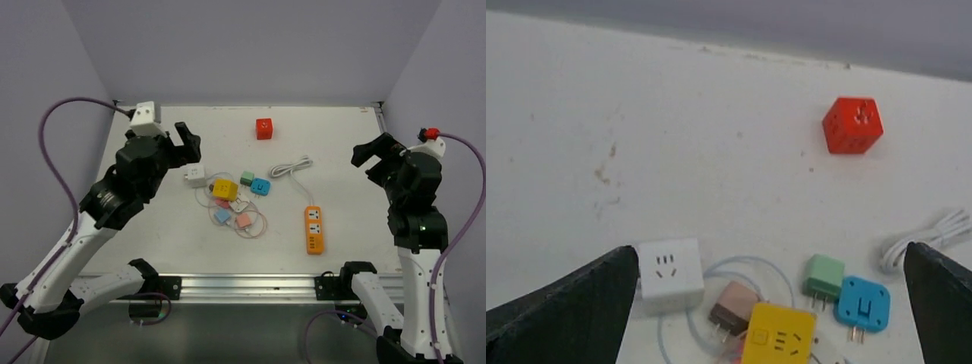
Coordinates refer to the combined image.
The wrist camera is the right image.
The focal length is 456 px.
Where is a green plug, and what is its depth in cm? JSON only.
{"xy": [824, 275], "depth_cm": 52.4}
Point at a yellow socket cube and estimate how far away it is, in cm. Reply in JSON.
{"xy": [777, 339], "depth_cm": 41.0}
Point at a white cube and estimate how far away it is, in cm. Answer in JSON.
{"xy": [669, 272], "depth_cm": 43.8}
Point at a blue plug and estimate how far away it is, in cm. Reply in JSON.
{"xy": [864, 303], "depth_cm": 53.5}
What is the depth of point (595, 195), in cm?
51.4
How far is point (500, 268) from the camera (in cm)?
44.9
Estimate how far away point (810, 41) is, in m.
0.742
